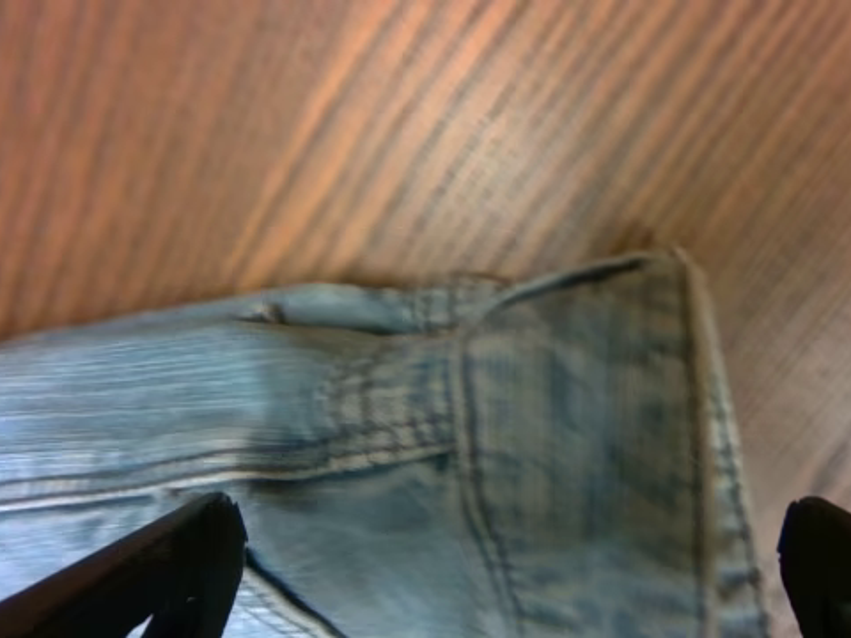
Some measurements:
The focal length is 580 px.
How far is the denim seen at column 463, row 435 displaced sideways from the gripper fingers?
left 13 mm
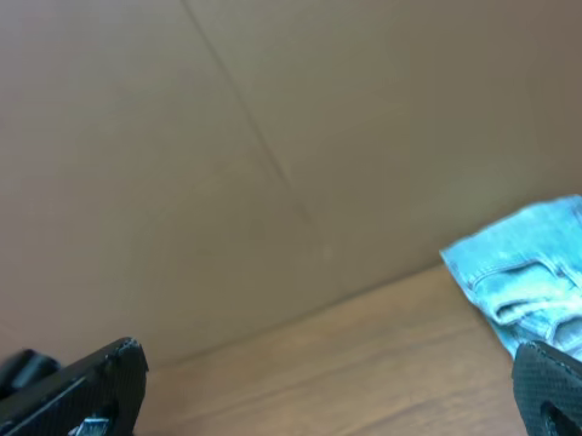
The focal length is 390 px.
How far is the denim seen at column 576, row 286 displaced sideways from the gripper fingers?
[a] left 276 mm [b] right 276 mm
b
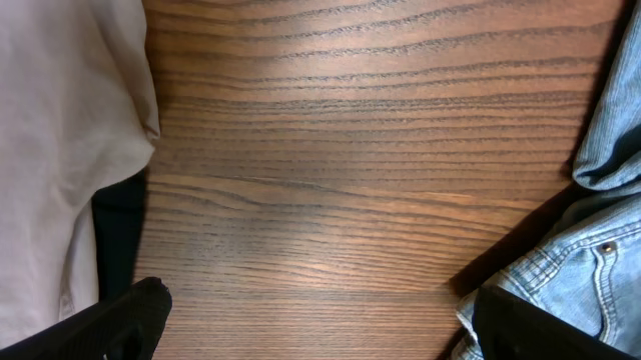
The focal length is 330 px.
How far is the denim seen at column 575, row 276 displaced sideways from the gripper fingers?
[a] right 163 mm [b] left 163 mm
a
